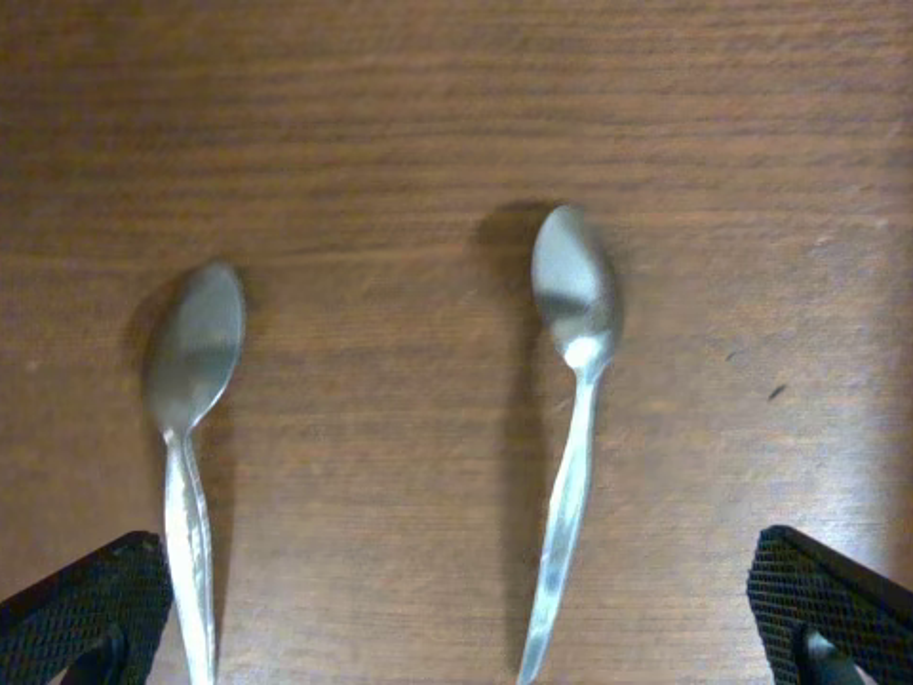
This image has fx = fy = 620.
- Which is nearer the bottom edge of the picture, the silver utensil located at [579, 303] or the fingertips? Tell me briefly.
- The fingertips are nearer the bottom of the picture than the silver utensil located at [579, 303].
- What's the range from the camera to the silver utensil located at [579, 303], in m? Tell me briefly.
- About 0.166m.
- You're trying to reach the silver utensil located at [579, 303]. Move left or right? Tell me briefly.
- That's right.
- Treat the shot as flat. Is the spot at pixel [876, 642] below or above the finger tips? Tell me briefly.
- The spot at pixel [876, 642] appears below the finger tips in the shot.
